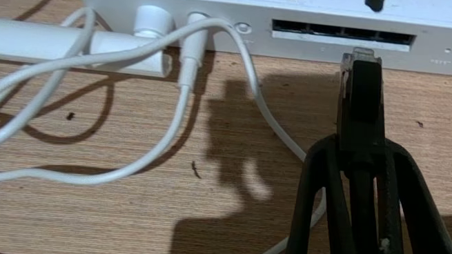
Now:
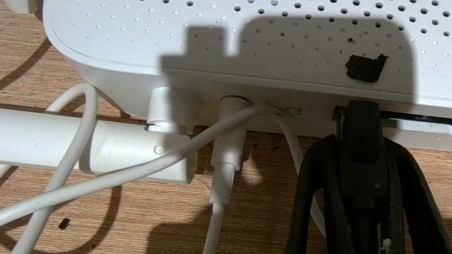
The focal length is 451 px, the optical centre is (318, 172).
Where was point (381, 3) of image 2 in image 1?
out of view
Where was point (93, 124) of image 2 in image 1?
[92, 31]
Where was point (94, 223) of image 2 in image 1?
[93, 116]
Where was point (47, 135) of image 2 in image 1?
[57, 38]
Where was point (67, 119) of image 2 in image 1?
[73, 29]
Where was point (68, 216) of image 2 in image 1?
[73, 111]
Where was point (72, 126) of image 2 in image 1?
[77, 32]
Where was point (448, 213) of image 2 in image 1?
hidden
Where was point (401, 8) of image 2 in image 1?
out of view
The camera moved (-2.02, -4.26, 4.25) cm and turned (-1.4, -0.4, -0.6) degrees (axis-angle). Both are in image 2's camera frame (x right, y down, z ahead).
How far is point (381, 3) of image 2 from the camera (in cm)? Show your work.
Same point in image 1: out of view, so can't triangulate
Estimated depth ~ 12.1 cm
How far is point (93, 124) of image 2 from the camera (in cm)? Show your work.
Same point in image 1: (92, 31)
Lens distortion: small
With the camera's turn undone = (92, 31) rotated by (1.4, 0.4, 0.6) degrees = (96, 17)
Parallax in y = 17 - 124 = -107 px
Pixels from centre = 17 - 172 = -155 px
Depth = (focal length * move down - pixels from centre * move ahead) / parallax = (451 * (-4.26) - (-155) * 4.25) / (-107) = (-1921.26 - (-658.75)) / (-107) = -1262.51 / (-107) = 11.8 cm
